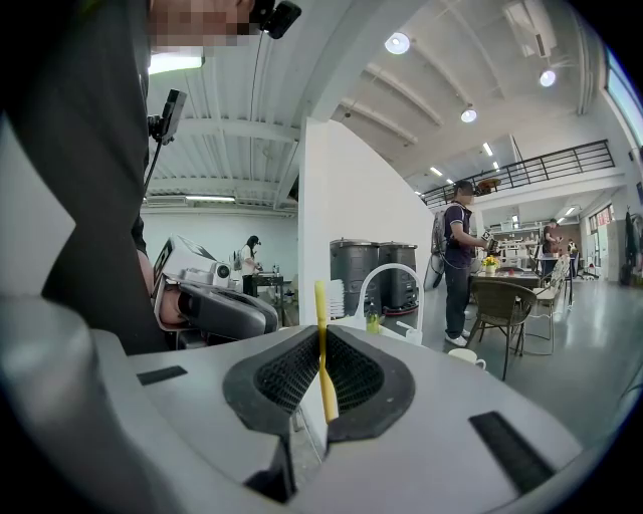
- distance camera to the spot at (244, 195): 3.48 meters
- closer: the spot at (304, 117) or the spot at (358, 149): the spot at (304, 117)
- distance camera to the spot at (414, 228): 2.95 meters
